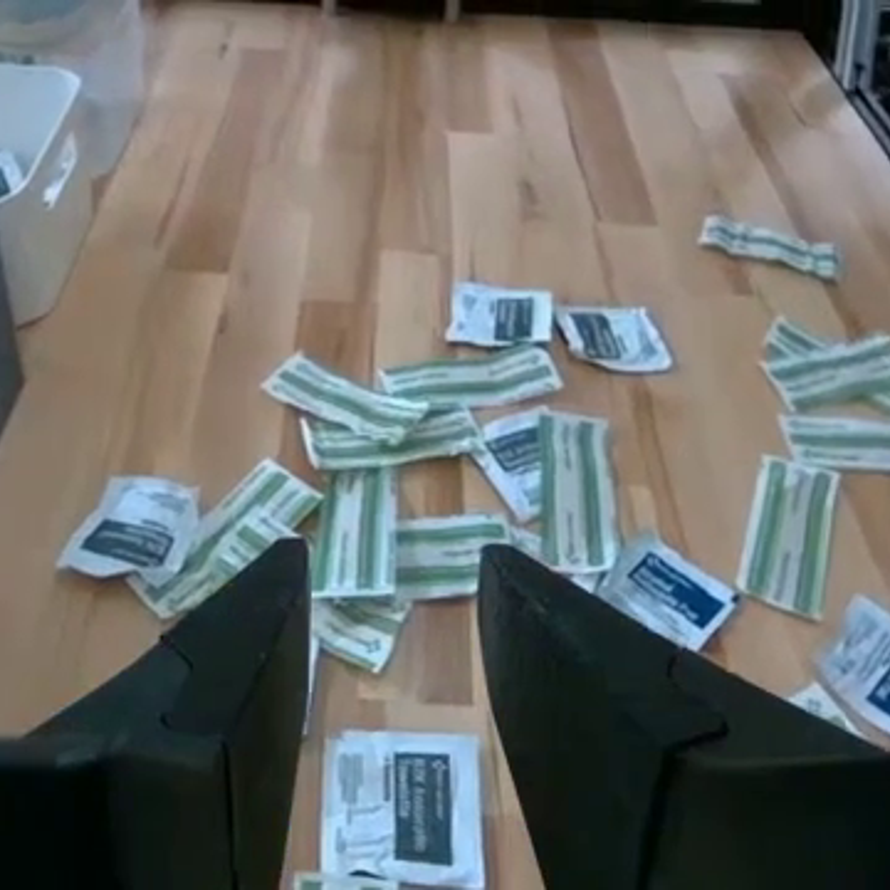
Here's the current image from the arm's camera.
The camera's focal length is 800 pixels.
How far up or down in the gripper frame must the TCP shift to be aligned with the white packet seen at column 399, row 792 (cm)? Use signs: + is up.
-15
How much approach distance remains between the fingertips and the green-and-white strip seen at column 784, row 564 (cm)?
21
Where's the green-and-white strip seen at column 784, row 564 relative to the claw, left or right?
right
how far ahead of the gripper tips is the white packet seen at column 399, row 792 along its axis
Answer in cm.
13
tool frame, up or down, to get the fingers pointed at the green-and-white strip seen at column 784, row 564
down
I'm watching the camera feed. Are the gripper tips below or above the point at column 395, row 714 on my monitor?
above
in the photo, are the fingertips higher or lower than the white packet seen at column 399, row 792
higher
